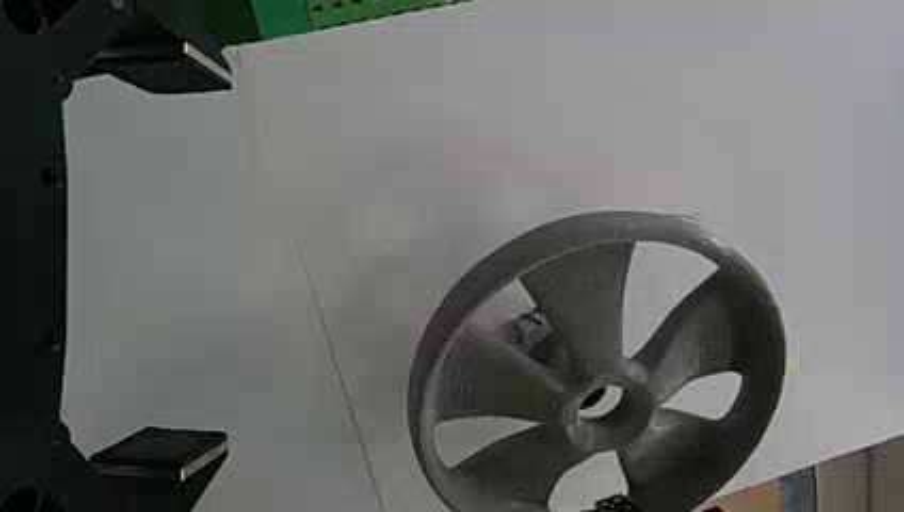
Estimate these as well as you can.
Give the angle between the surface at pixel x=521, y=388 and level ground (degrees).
19
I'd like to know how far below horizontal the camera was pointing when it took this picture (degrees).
75
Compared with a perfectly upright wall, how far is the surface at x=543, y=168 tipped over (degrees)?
90
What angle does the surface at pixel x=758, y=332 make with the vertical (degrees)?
28
